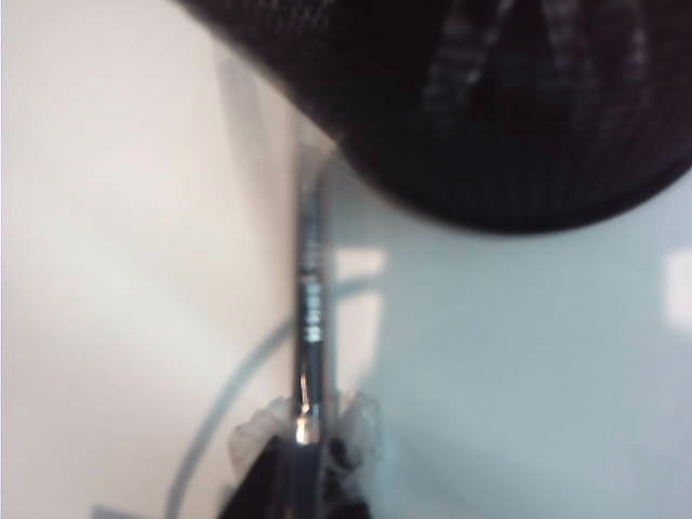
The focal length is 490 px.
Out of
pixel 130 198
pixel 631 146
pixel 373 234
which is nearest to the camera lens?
pixel 631 146

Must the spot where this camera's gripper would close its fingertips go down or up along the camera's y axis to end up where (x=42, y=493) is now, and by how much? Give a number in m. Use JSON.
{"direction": "down", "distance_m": 0.027}

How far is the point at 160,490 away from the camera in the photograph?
4.74 inches

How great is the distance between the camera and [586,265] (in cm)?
9.3

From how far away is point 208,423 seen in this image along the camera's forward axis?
0.386 ft

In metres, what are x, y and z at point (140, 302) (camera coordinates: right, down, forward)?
(-0.055, 0.012, 0.128)

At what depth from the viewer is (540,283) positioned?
95mm

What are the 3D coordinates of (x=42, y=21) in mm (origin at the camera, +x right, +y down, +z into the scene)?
(-96, -73, 152)

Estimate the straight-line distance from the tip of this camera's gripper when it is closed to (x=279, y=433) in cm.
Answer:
1.5

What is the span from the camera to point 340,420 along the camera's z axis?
4.16 inches

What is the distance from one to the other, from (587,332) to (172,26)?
0.416 feet

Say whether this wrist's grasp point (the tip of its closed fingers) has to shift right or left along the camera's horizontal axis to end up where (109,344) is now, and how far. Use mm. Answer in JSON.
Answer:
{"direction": "left", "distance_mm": 55}

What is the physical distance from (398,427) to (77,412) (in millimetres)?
88

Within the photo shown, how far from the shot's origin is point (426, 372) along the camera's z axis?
0.101 metres

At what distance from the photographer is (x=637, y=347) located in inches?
3.49

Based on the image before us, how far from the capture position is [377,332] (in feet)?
0.346

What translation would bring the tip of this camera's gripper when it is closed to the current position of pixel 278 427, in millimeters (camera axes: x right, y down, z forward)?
(-7, 1, 14)

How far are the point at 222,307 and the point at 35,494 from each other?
0.078m

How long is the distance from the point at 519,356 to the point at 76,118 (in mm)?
135

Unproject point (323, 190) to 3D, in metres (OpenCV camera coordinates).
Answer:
(-0.007, -0.015, 0.113)

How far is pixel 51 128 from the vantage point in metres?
0.146

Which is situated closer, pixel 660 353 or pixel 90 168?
pixel 660 353

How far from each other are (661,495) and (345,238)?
0.076 meters

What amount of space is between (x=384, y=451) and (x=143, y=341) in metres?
0.068

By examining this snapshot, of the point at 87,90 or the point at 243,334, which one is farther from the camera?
the point at 87,90

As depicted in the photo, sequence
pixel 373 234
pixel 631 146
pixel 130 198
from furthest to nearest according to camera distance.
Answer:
pixel 130 198
pixel 373 234
pixel 631 146
